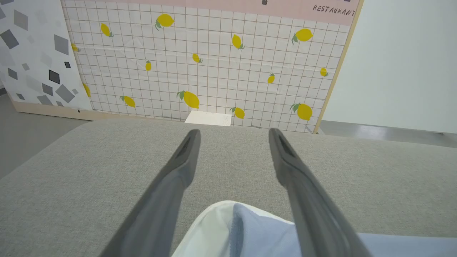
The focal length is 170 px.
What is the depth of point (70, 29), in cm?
78.3
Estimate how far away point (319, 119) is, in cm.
92.3
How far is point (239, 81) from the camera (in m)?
0.857
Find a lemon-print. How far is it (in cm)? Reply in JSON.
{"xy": [304, 35], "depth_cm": 73.9}
